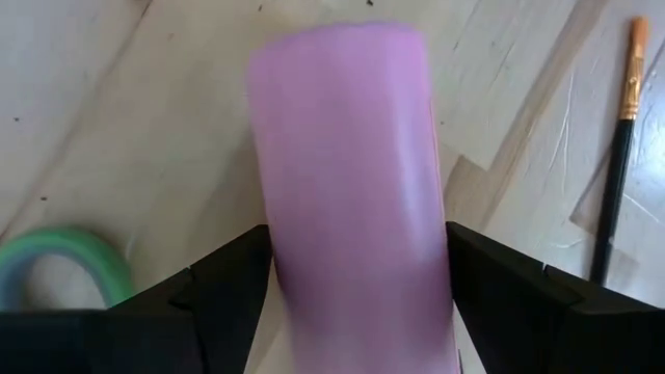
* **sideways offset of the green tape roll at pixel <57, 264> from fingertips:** 10.4cm left
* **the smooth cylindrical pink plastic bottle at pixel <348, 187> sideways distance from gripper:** 0.6cm left
